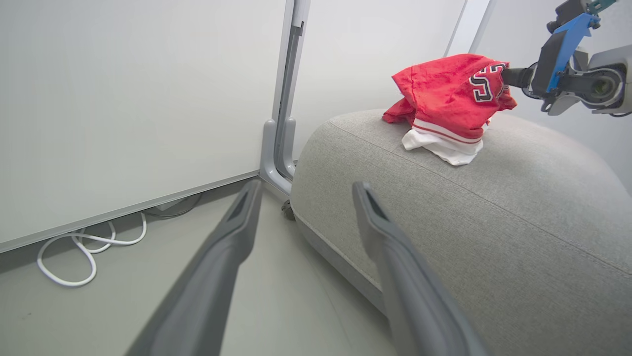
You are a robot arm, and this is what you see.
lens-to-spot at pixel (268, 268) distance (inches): 22
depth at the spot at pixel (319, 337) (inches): 17
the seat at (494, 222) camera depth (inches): 11
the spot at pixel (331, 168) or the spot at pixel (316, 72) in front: spot at pixel (331, 168)
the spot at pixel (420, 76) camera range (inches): 15
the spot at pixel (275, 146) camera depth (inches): 31
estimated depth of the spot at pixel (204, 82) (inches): 20
